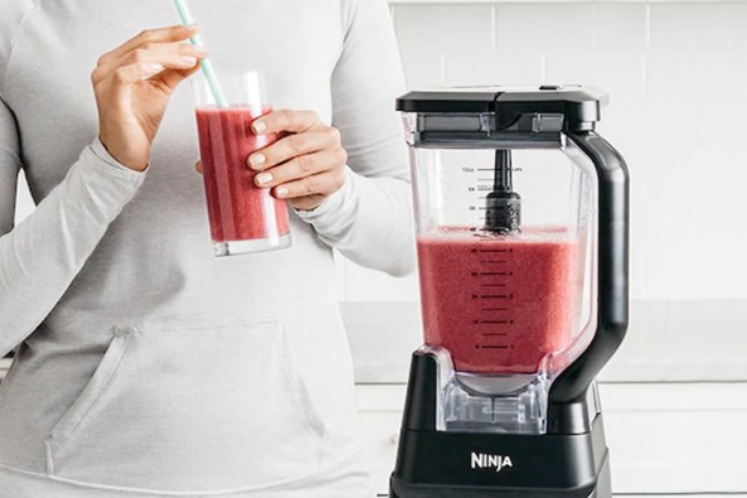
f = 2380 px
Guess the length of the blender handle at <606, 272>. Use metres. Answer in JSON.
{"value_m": 0.205}

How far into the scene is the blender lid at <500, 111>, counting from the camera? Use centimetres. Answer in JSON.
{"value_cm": 178.7}

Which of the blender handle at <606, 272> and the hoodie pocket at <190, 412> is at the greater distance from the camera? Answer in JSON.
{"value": "hoodie pocket"}

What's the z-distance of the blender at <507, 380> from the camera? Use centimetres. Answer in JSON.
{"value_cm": 184.0}

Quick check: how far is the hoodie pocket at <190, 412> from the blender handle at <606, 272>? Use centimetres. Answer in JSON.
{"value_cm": 63.3}

